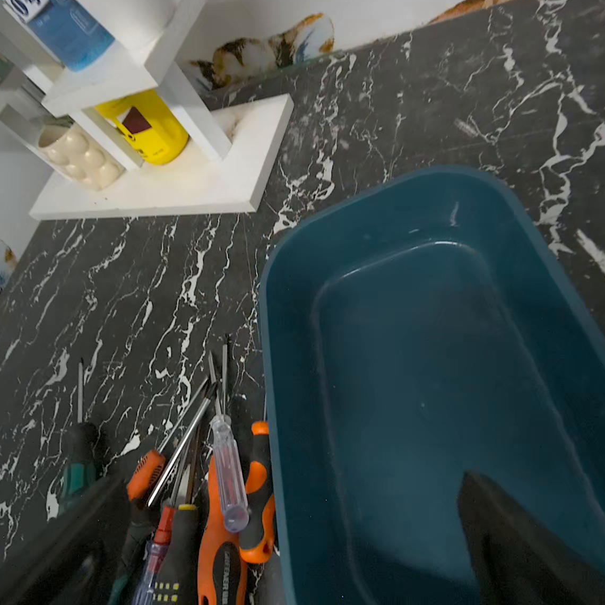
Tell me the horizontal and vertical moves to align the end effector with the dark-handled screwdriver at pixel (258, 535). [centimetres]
Move the gripper 2.5cm left and 15.3cm down.
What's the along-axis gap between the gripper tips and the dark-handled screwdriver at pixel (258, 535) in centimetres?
It's 8.2cm.
